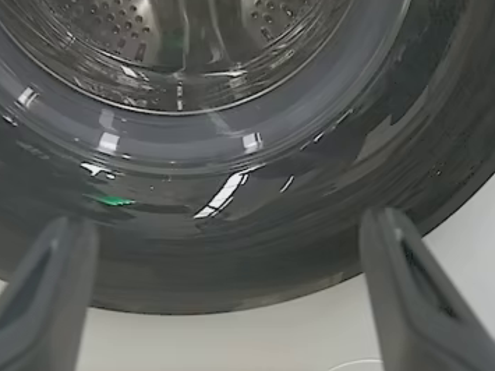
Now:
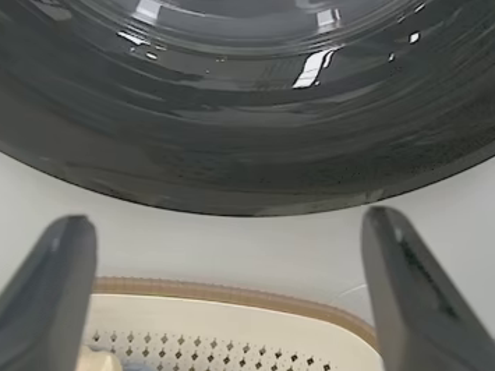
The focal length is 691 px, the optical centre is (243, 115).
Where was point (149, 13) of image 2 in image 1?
[110, 145]
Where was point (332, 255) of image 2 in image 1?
[306, 340]
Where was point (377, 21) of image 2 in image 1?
[309, 128]
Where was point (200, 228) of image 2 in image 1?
[180, 327]
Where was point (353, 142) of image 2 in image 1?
[300, 235]
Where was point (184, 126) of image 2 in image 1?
[152, 235]
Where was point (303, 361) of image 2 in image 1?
out of view
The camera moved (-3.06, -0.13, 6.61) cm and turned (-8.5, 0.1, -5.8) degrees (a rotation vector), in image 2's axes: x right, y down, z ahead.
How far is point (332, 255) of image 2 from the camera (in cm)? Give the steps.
Same point in image 1: (306, 340)
Lens distortion: small
Corrected for the turn = (306, 340) rotated by (8.5, -0.1, 5.8) degrees = (285, 236)
Shift in x = 285 − 332 = -47 px
Pixels from centre = 285 − 243 = 42 px
Depth = (focal length × move right − pixels from centre × move ahead) ÷ shift = (691 × (-3.06) − 42 × 6.61) ÷ (-47) = (-2114.46 − 277.62) ÷ (-47) = -2392.08 ÷ (-47) = 50.9 cm
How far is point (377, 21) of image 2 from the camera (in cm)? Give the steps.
Same point in image 1: (309, 128)
Lens distortion: small
Corrected for the turn = (309, 128) rotated by (8.5, -0.1, 5.8) degrees = (312, 32)
Shift in x = 312 − 377 = -65 px
Pixels from centre = 312 − 243 = 69 px
Depth = (focal length × move right − pixels from centre × move ahead) ÷ shift = (691 × (-3.06) − 69 × 6.61) ÷ (-65) = (-2114.46 − 456.09) ÷ (-65) = -2570.55 ÷ (-65) = 39.5 cm
